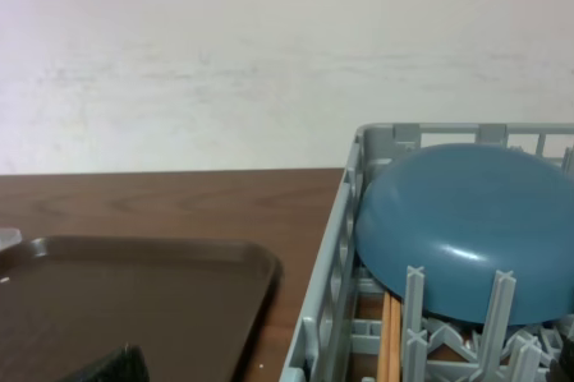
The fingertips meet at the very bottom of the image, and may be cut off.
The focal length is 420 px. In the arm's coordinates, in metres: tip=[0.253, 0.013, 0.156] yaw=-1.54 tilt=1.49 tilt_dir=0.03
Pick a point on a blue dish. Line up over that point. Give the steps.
Blue dish: at (476, 210)
Spot straight below the gripper: below the image
Offset right in the image ~ 0.090 m
Offset up in the image ~ 0.195 m
Image right, in the arm's axes = (cos(yaw), sin(yaw)) = (cos(-1.54), sin(-1.54)) = (0.031, -1.000)
Image up, in the arm's axes = (-sin(yaw), cos(yaw)) = (1.000, 0.031)
Move = offset right * image right + offset up * image up = 0.090 * (0.031, -1.000) + 0.195 * (1.000, 0.031) = (0.198, -0.084) m
New position = tip + move = (0.253, 0.013) + (0.198, -0.084) = (0.451, -0.071) m
Distance to move = sqrt(0.198**2 + (-0.084)**2) = 0.215 m
Lined up before the move (within 0.02 m)? 0.215 >= 0.02, so no
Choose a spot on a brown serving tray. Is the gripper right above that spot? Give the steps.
Brown serving tray: at (67, 298)
Spot straight below the gripper: below the image
Offset right in the image ~ -0.263 m
Offset up in the image ~ 0.230 m
Image right, in the arm's axes = (cos(yaw), sin(yaw)) = (cos(-1.54), sin(-1.54)) = (0.031, -1.000)
Image up, in the arm's axes = (-sin(yaw), cos(yaw)) = (1.000, 0.031)
Move = offset right * image right + offset up * image up = -0.263 * (0.031, -1.000) + 0.230 * (1.000, 0.031) = (0.222, 0.270) m
New position = tip + move = (0.253, 0.013) + (0.222, 0.270) = (0.475, 0.283) m
Distance to move = sqrt(0.222**2 + 0.270**2) = 0.350 m
Lined up (within 0.02 m)? 0.350 >= 0.02, so no
